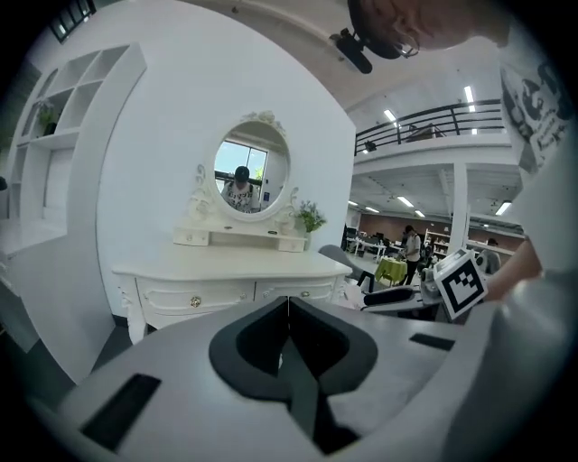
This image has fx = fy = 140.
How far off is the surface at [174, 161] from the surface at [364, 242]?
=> Approximately 6589 millimeters.
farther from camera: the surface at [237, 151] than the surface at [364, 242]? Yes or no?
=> No.
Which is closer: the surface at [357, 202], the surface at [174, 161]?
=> The surface at [174, 161].
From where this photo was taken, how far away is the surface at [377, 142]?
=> Approximately 2750 millimeters.
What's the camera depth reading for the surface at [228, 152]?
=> Approximately 692 millimeters.
